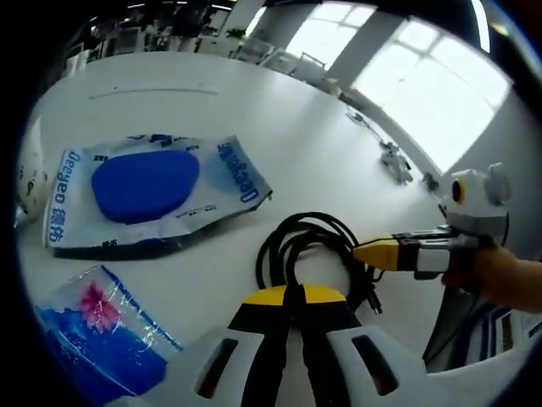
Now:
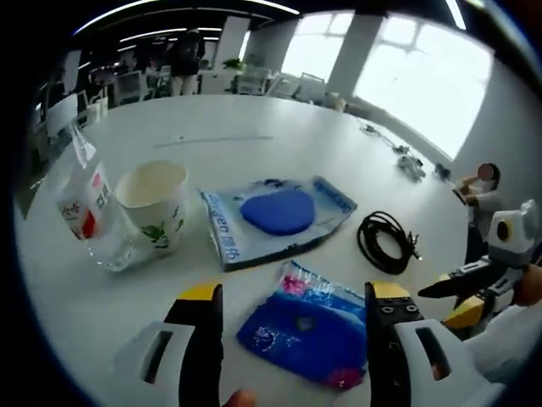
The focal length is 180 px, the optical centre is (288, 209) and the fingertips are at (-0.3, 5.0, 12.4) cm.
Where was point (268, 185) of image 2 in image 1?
[154, 143]
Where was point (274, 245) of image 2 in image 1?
[97, 235]
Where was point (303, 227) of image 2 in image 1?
[155, 214]
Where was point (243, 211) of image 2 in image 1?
[94, 176]
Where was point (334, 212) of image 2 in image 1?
[223, 196]
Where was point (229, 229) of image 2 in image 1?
[65, 199]
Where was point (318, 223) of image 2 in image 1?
[185, 211]
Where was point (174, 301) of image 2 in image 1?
out of view
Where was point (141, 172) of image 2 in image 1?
out of view
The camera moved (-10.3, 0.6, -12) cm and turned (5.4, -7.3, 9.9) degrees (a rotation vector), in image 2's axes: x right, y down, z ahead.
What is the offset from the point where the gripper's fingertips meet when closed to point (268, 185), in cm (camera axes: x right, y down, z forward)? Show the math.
In image 1: (154, 143)
Lens distortion: too large to triangulate
Depth by eye ≈ 28.5 cm
Right of the camera = (x − centre x) × depth ÷ focal length = (268 − 288) × 28.5 ÷ 180 = -3.2 cm
Down from the camera = (y − centre y) × depth ÷ focal length = (185 − 209) × 28.5 ÷ 180 = -3.8 cm
From the fingertips = (right, down, depth) − fingertips = (-3.2, -3.8, 28.5) − (-0.3, 5.0, 12.4) = (-2.9, -8.8, 16.1) cm
Between the fingers? no
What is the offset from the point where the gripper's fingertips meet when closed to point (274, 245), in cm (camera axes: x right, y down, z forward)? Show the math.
In image 1: (97, 235)
Lens distortion: too large to triangulate
Depth by eye ≈ 20.3 cm
Right of the camera = (x − centre x) × depth ÷ focal length = (274 − 288) × 20.3 ÷ 180 = -1.6 cm
Down from the camera = (y − centre y) × depth ÷ focal length = (245 − 209) × 20.3 ÷ 180 = 4.1 cm
From the fingertips = (right, down, depth) − fingertips = (-1.6, 4.1, 20.3) − (-0.3, 5.0, 12.4) = (-1.3, -0.9, 7.9) cm
Between the fingers? no
